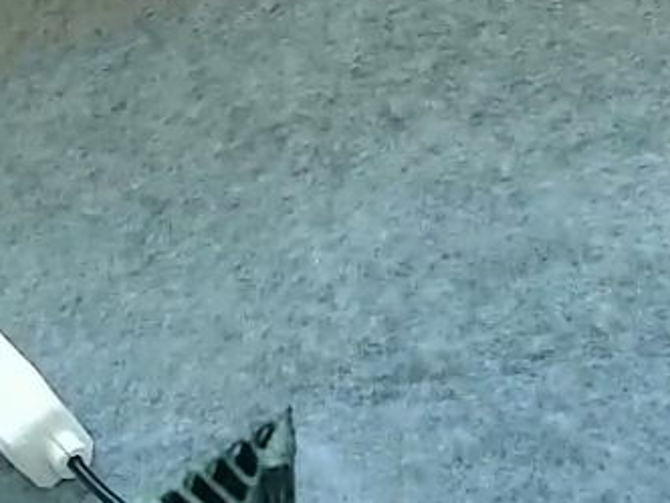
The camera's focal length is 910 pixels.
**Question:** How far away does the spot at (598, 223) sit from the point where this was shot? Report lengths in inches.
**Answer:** Approximately 9.6 in

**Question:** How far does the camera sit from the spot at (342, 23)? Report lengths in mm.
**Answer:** Approximately 332 mm

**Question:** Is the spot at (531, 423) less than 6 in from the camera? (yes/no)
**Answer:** No

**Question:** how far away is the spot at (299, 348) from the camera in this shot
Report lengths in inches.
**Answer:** Approximately 9.7 in

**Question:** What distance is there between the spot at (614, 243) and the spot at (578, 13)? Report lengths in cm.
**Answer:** Approximately 9.6 cm

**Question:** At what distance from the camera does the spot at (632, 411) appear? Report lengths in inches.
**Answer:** Approximately 8.2 in

